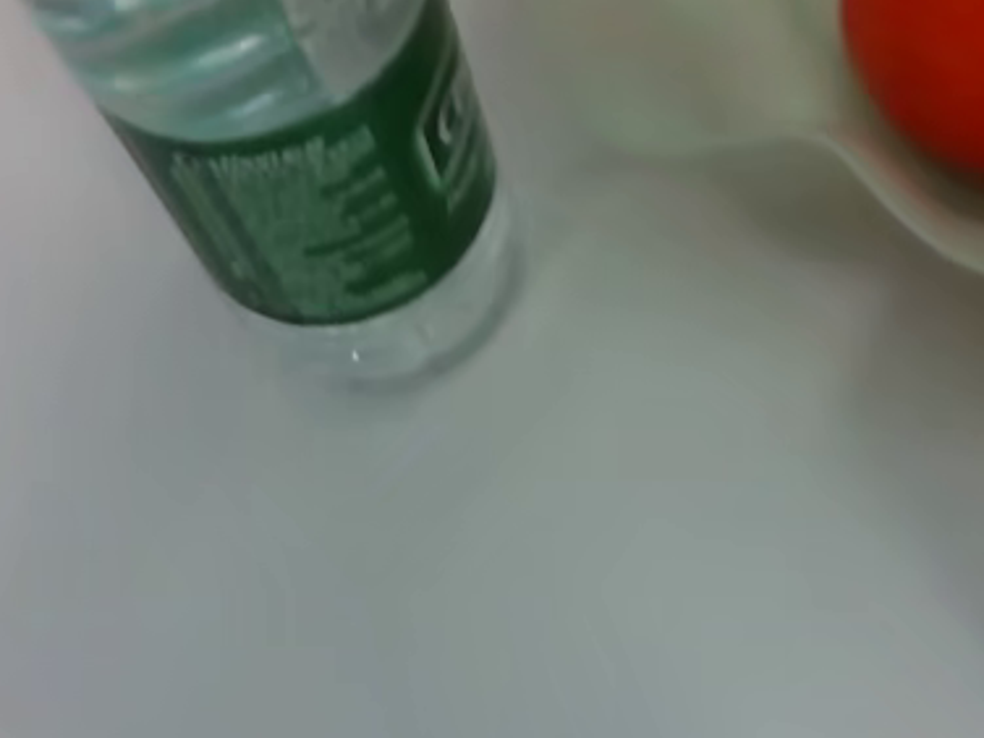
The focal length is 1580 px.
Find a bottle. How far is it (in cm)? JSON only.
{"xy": [276, 69], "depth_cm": 22.8}
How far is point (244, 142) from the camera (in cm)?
23.7
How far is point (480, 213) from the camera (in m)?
0.28
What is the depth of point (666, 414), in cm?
29.9
